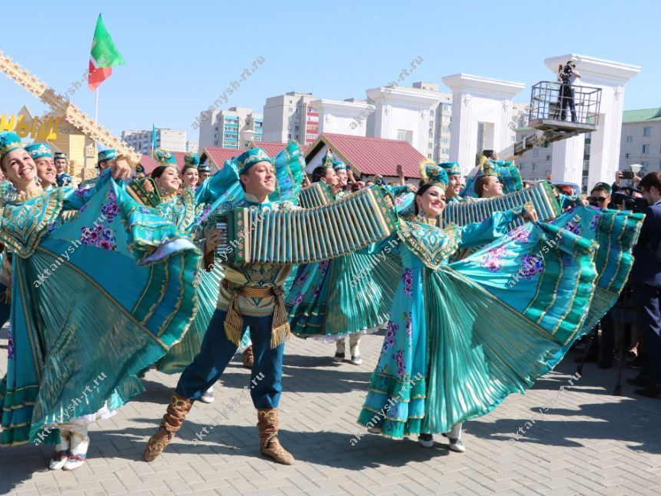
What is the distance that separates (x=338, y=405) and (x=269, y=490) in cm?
167

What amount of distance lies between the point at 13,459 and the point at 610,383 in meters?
5.14

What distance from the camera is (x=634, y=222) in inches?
206

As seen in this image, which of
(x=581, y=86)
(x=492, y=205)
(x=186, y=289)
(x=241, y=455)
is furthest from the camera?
(x=581, y=86)

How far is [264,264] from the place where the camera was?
3.87m

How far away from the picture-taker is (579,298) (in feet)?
15.1

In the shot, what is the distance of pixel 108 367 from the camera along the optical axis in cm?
360

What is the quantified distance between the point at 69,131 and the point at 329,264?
1683 centimetres

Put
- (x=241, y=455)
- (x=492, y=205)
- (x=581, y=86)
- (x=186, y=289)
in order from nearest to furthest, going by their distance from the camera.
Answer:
(x=186, y=289) → (x=241, y=455) → (x=492, y=205) → (x=581, y=86)

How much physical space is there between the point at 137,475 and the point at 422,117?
20455mm

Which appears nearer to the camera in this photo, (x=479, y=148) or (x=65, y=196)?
(x=65, y=196)

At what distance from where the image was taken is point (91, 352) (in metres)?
3.63

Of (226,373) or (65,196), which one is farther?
(226,373)

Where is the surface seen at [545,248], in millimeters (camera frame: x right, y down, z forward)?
(1460, 0, 4701)

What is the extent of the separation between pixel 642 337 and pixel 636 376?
76 centimetres

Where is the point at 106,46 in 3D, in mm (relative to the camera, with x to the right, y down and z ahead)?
(-5627, -5070, 16973)

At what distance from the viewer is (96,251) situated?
3.75 m

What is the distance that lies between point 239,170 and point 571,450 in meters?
2.86

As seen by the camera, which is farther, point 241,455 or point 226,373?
point 226,373

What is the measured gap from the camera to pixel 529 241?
15.6ft

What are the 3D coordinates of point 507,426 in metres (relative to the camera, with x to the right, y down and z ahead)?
(1.29, 1.30, 5.02)

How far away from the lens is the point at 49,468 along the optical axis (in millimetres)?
3782

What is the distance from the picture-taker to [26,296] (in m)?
3.83
